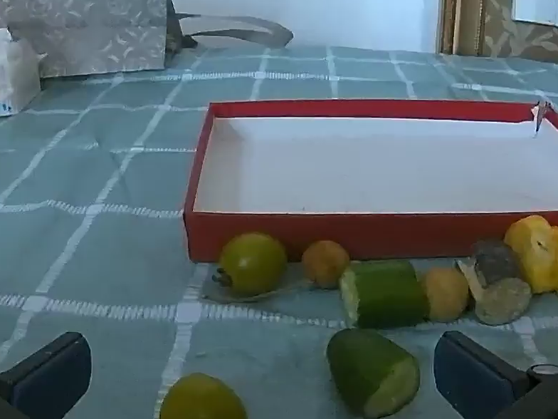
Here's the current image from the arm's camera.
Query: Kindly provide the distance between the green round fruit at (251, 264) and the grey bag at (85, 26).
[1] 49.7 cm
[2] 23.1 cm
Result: 1
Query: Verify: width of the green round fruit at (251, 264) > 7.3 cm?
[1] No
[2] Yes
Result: 1
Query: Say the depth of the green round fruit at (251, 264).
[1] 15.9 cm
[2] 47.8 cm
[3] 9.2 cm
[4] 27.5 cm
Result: 4
